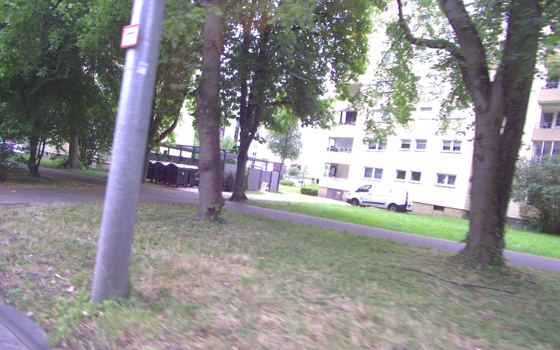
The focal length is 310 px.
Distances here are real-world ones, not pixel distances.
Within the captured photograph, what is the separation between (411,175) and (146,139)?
26401 mm

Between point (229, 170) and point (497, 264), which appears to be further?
point (229, 170)

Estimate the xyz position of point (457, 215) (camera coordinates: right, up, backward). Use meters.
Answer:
(13.60, -2.98, -23.58)

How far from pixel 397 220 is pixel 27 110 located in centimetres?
1681

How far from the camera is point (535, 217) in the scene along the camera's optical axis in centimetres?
1921

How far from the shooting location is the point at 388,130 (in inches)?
529

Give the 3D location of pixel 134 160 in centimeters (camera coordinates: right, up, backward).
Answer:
(-140, 13, -292)

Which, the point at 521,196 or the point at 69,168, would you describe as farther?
the point at 69,168

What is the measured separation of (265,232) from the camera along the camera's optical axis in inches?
318

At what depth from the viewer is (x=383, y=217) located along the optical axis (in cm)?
1660

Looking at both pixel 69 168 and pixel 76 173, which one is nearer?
pixel 76 173

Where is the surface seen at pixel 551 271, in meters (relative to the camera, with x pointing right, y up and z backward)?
(6.80, -2.33, -7.68)

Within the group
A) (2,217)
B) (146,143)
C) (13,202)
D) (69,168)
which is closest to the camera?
(146,143)

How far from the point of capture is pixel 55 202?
8.88 metres

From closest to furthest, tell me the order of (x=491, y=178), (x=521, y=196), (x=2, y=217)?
(x=2, y=217) → (x=491, y=178) → (x=521, y=196)

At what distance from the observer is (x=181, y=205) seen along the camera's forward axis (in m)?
11.3

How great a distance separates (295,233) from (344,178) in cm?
2473

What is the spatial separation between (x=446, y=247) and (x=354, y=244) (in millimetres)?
3728

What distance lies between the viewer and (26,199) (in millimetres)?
8709

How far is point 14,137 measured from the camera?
37.0 feet

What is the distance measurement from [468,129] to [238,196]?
33.9 ft

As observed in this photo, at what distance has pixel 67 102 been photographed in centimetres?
1411

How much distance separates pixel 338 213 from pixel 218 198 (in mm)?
8780
